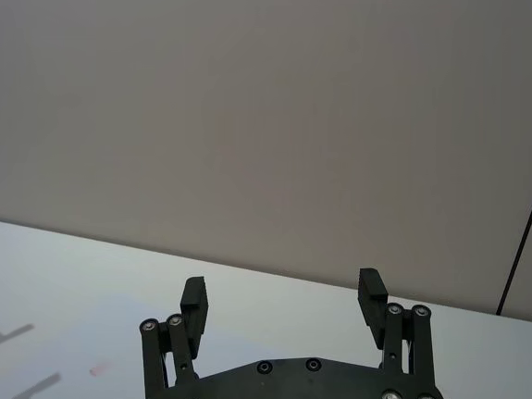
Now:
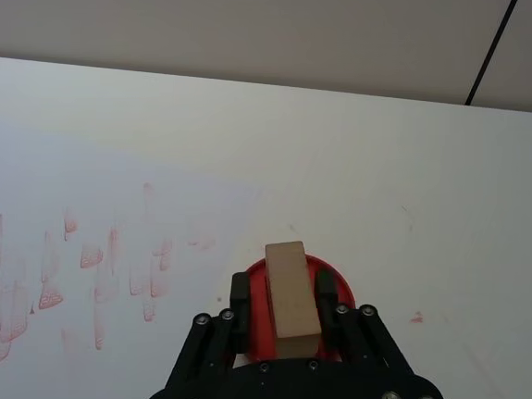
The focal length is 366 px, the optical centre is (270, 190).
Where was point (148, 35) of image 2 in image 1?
[252, 251]
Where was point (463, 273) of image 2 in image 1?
out of view
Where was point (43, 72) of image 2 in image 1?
[173, 271]
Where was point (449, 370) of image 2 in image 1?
out of view
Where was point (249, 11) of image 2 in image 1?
[328, 244]
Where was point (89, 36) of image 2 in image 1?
[208, 247]
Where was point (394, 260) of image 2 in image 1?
out of view
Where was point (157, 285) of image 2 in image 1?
out of view
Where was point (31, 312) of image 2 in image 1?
out of view
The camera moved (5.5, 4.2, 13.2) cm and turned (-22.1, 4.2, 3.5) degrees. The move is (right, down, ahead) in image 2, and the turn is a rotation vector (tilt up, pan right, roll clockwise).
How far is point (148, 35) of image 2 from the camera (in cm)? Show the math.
In image 1: (252, 251)
Lens distortion: small
Without the rotation = (252, 251) rotated by (22.1, -4.2, -3.5) degrees = (224, 110)
Parallax in x = 224 - 148 = 76 px
Pixels from centre = 224 - 270 = -46 px
Depth = (focal length * move right - pixels from centre * move ahead) / parallax = (366 * 5.5 - (-46) * 13.2) / 76 = (2013 - (-607.2)) / 76 = 2620.2 / 76 = 34.5 cm
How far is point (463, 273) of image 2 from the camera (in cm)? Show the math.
In image 1: out of view, so can't triangulate
Depth ~ 21.7 cm
